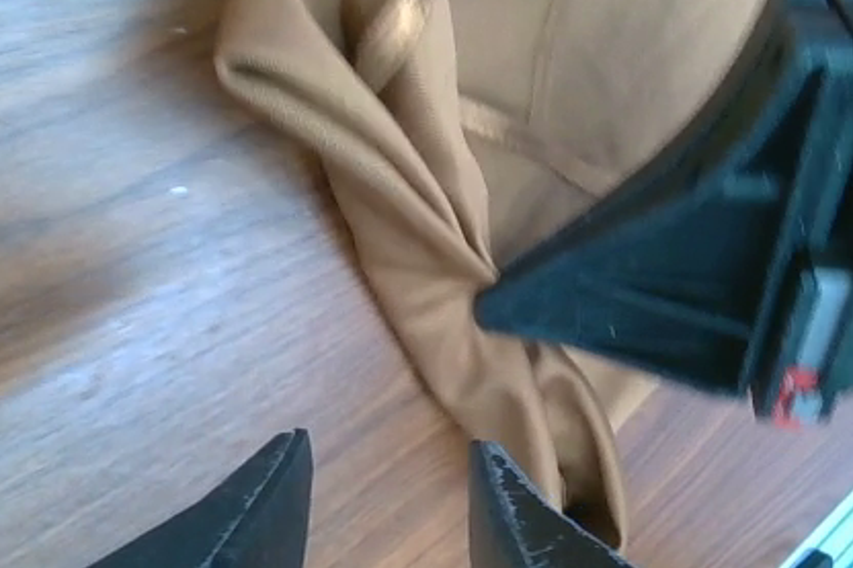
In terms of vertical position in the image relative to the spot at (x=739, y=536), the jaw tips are further up.
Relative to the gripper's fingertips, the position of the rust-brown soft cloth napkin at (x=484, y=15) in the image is higher.
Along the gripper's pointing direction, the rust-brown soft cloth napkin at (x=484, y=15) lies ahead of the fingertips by 15.5 centimetres.
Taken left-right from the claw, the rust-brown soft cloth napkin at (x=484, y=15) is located 2.6 centimetres right.
